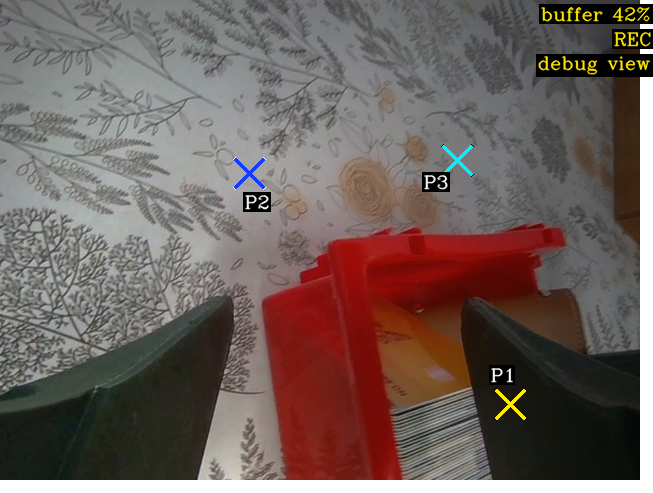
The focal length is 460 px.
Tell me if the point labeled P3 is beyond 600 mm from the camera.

No

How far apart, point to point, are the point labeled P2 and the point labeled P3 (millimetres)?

160 mm

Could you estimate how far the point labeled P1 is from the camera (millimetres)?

101 mm

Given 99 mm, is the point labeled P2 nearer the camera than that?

No

